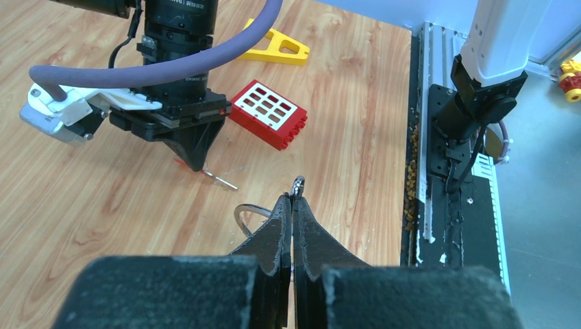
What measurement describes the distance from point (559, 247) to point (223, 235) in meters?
0.478

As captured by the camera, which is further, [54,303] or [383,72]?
[383,72]

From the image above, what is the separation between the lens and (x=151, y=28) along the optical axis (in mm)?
238

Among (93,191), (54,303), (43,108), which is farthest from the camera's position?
(93,191)

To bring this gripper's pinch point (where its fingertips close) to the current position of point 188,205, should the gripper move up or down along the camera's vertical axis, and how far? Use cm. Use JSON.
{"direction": "down", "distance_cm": 3.0}

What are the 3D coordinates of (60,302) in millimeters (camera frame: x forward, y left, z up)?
(294, 236, -136)

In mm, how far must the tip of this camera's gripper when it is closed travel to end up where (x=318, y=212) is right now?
248

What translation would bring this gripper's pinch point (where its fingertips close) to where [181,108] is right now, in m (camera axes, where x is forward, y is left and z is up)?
(0.098, 0.095, 0.066)

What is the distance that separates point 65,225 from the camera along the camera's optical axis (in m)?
0.331

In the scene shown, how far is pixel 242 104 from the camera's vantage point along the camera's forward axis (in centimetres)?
41.6

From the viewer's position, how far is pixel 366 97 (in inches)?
20.22

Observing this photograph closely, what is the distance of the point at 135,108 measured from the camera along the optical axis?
9.31 inches

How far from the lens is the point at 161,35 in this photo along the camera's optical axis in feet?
0.780

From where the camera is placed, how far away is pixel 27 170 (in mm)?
353

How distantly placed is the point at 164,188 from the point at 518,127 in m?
0.610

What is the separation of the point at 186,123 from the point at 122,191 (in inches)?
6.28

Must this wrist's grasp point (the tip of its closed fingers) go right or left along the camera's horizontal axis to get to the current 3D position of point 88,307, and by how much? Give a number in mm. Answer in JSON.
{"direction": "left", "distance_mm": 20}

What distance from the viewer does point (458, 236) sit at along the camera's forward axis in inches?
16.07

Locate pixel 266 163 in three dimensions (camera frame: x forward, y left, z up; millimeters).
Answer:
(415, 41, 5)

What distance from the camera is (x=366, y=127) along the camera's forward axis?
1.570ft

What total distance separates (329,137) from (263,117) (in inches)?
4.30

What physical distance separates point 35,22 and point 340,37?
1.692 ft

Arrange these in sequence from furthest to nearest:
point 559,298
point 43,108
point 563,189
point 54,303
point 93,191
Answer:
1. point 563,189
2. point 559,298
3. point 93,191
4. point 54,303
5. point 43,108

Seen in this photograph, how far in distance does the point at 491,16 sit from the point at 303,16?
0.376 metres

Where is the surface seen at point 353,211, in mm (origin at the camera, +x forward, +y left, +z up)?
(401, -78, -60)

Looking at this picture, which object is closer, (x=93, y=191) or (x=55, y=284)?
(x=55, y=284)

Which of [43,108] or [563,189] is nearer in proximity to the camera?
[43,108]
